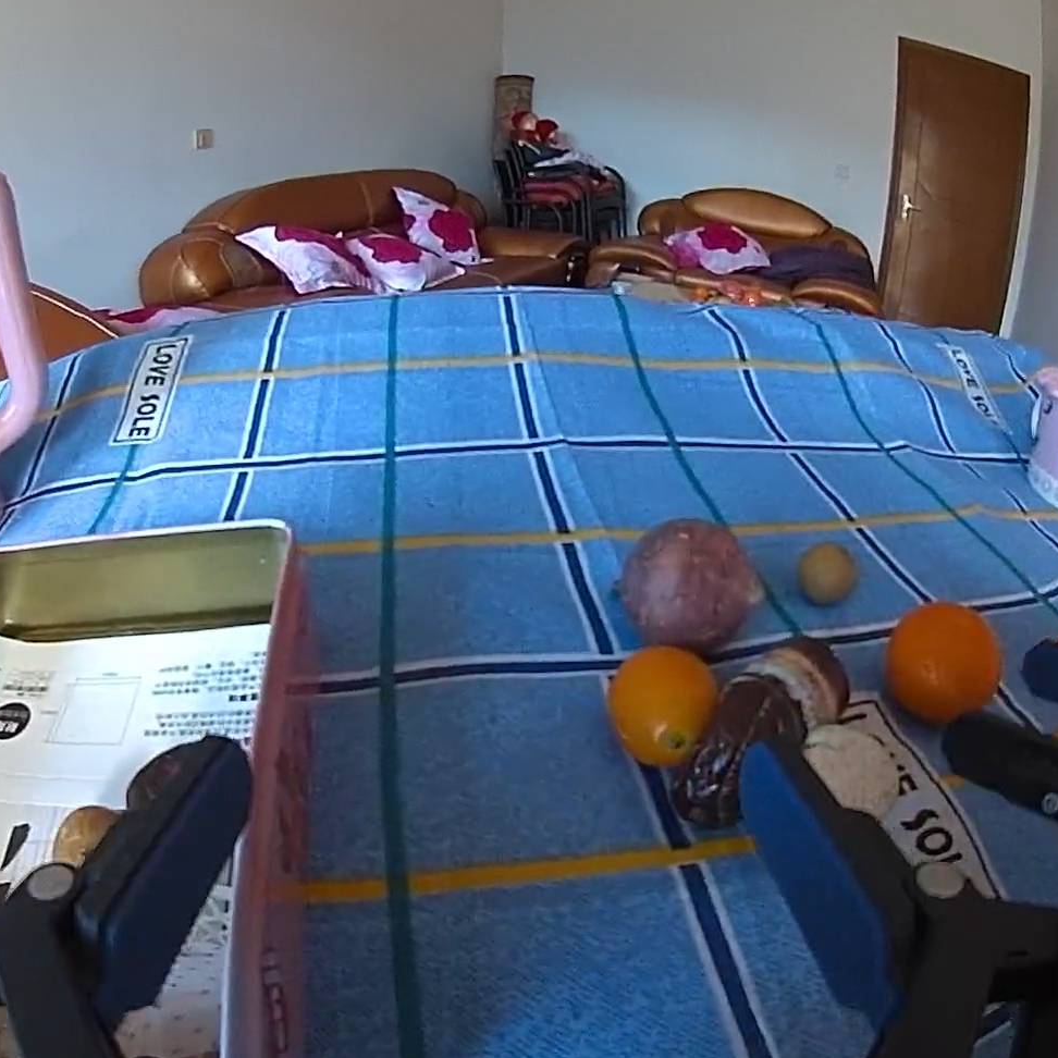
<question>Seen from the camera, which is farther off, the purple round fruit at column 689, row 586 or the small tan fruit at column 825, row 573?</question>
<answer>the small tan fruit</answer>
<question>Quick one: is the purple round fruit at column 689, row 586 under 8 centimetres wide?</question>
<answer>yes</answer>
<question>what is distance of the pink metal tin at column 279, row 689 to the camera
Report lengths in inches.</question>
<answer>6.4 inches</answer>
